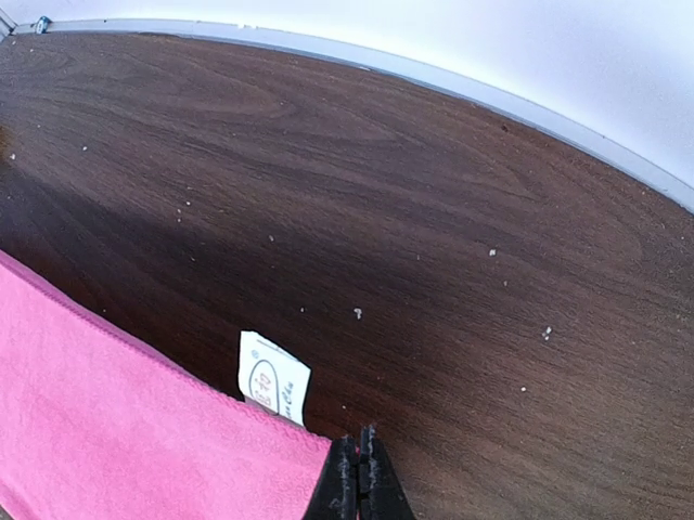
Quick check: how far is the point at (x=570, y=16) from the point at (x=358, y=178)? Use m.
~0.168m

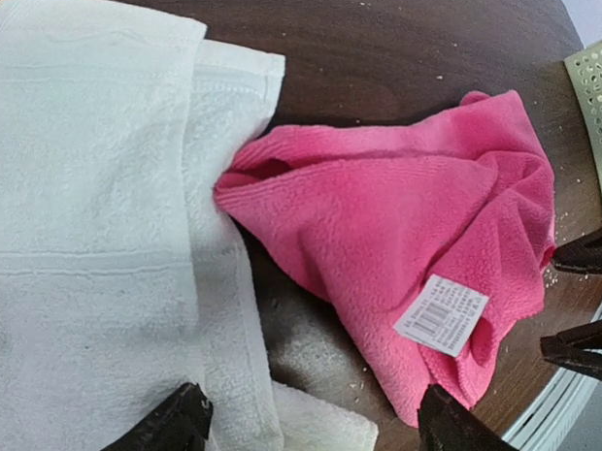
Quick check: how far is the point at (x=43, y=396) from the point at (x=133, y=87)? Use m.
~0.120m

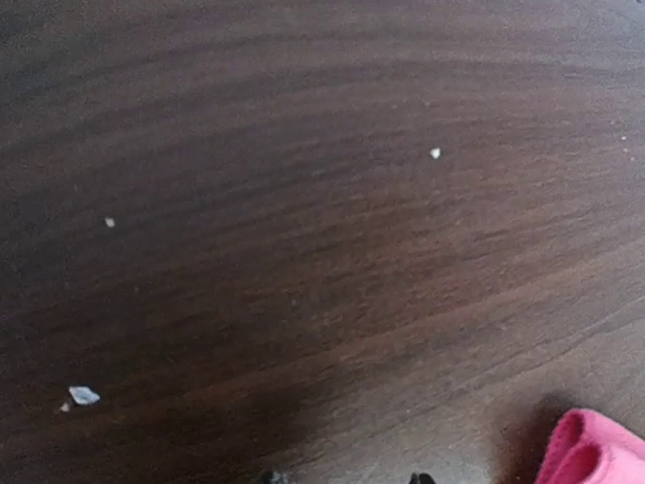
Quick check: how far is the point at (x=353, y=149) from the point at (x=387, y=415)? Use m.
~0.085m

